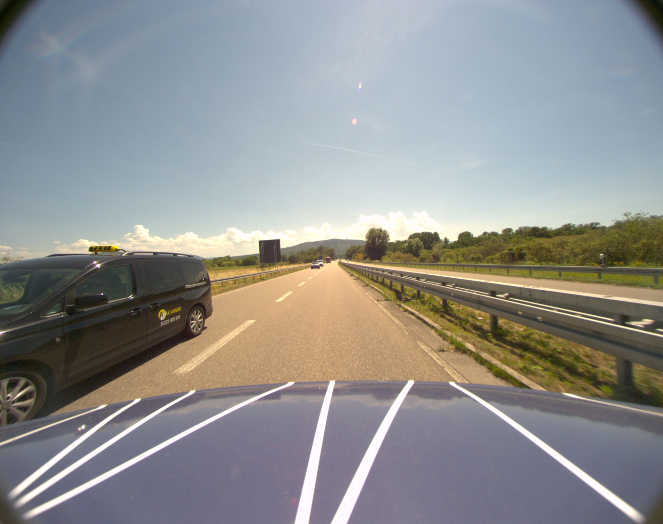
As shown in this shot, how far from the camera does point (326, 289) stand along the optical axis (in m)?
13.5

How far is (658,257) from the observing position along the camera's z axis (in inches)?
726

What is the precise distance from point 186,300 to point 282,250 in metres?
31.0

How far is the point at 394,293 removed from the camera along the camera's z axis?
1127cm

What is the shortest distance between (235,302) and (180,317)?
229 inches

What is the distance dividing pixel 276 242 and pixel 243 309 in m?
27.9

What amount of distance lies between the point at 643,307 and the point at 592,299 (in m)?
1.55

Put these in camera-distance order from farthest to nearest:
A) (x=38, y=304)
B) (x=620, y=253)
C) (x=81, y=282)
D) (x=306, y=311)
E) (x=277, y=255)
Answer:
(x=277, y=255) → (x=620, y=253) → (x=306, y=311) → (x=38, y=304) → (x=81, y=282)

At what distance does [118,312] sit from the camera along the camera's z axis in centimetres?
321

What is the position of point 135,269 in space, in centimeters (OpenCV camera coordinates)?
(-321, 8, 378)

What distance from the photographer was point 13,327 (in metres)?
2.49

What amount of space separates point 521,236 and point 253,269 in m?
52.9

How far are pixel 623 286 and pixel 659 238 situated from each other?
17.1m

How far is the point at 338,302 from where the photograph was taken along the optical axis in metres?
9.26

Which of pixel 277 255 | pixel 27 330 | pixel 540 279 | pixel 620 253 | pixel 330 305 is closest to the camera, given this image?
pixel 27 330

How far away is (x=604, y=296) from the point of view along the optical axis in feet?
27.3

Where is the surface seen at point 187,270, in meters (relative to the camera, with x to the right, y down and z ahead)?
(-3.20, 0.12, 5.14)

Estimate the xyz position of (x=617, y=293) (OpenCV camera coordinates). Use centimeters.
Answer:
(1066, 109, 873)

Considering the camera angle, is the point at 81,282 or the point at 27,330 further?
the point at 81,282

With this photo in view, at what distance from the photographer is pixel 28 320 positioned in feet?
8.76

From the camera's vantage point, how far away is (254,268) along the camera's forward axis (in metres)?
27.7

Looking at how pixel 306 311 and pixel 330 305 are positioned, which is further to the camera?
pixel 330 305

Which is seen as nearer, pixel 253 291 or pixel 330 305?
pixel 330 305
